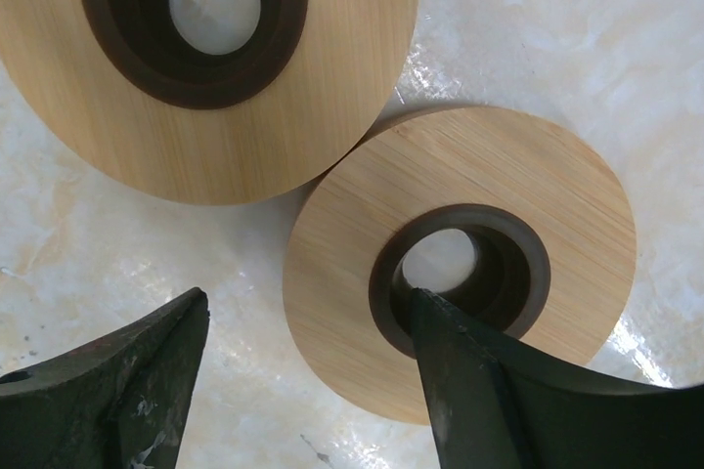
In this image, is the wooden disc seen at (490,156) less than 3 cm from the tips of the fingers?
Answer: Nope.
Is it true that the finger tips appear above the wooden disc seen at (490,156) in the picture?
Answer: Nope.
